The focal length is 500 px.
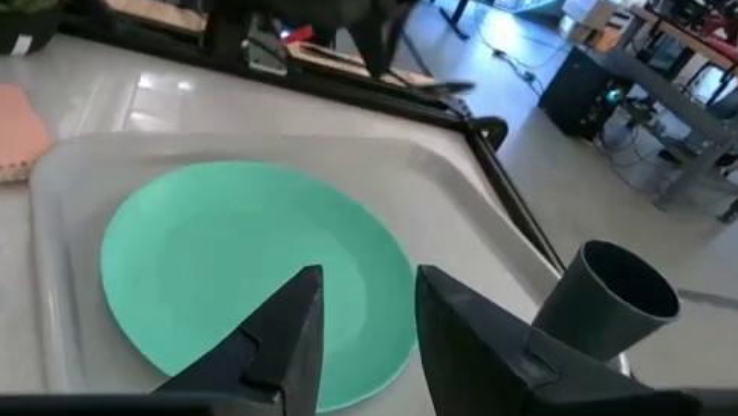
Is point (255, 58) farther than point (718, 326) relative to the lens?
No

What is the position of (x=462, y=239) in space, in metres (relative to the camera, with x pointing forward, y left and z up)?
(0.533, -0.097, -0.033)

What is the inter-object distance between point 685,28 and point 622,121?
2.321 feet

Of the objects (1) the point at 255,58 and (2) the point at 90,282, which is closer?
(2) the point at 90,282

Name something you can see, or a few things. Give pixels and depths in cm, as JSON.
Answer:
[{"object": "plate", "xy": [252, 273], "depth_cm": 38.1}]

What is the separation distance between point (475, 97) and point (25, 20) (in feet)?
10.298

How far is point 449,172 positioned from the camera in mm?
605

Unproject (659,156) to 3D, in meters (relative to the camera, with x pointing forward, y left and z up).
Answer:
(3.582, -2.010, 0.356)

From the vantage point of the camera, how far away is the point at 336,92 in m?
0.671

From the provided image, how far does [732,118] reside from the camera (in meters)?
3.038

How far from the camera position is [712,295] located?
2.453m

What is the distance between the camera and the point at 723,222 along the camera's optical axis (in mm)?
3219

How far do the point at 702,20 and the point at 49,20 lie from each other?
3.937m

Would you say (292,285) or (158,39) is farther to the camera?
(158,39)

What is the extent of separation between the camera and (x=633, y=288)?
16.12 inches

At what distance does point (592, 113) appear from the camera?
11.144ft

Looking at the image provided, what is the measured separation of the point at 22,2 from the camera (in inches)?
17.27

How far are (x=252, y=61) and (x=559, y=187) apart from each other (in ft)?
7.980
